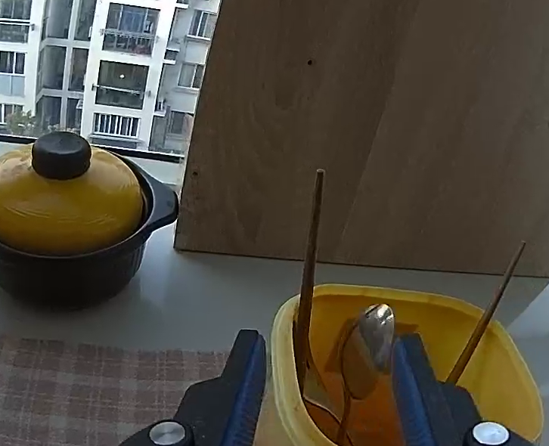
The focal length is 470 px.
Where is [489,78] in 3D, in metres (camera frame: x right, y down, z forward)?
(0.224, -0.155, 0.437)

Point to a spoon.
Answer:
(375, 339)

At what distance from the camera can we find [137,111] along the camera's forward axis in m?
0.53

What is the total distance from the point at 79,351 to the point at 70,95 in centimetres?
30.9

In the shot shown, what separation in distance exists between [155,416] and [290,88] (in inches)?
11.66

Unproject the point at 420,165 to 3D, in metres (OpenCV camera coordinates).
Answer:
(0.154, -0.062, 0.476)

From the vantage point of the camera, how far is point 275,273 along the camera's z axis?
0.48 m

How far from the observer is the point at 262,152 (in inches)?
17.13

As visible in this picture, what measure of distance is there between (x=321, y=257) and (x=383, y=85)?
198 mm

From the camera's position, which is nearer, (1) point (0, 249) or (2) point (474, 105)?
(1) point (0, 249)

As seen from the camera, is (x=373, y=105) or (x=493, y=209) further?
(x=493, y=209)

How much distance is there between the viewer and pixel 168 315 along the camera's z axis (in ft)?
1.30

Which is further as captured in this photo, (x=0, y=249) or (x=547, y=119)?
(x=547, y=119)

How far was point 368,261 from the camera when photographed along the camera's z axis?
527 millimetres

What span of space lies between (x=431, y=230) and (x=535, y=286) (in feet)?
0.72

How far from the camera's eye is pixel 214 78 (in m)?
0.39

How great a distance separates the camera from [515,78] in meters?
0.44

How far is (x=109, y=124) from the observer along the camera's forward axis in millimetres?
529
